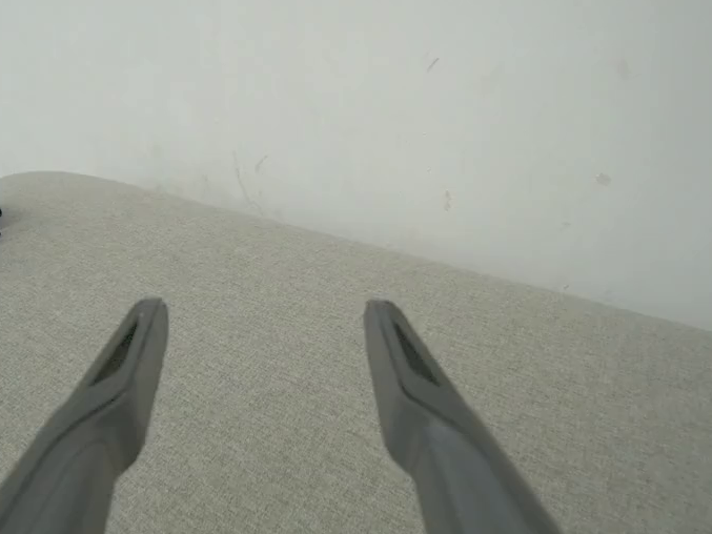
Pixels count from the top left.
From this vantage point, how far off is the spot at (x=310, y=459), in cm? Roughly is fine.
25cm or so.
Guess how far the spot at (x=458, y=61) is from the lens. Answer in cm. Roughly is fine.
Estimated at 46cm.
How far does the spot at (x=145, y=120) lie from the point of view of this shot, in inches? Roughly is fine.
26in from the camera.
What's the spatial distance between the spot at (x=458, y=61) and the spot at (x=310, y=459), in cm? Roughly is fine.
36cm or so.
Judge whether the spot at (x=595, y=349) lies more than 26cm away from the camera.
yes
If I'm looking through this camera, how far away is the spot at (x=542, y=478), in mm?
Maybe 253mm.
